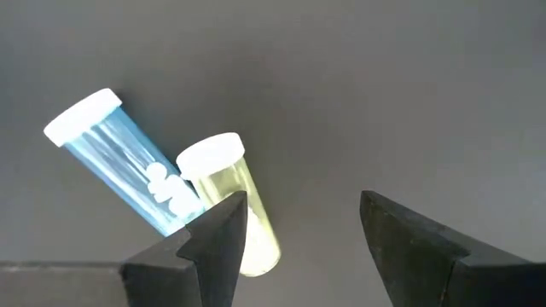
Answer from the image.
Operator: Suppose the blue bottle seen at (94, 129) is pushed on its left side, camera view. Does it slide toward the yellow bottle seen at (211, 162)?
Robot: yes
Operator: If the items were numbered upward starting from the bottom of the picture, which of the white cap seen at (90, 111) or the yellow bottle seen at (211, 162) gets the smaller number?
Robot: the yellow bottle
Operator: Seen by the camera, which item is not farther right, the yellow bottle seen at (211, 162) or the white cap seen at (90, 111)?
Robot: the white cap
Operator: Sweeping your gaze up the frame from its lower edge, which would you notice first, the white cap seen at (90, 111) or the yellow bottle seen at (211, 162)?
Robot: the yellow bottle
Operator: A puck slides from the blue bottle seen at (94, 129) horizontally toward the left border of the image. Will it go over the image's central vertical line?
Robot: no
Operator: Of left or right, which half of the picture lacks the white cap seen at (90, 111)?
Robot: right
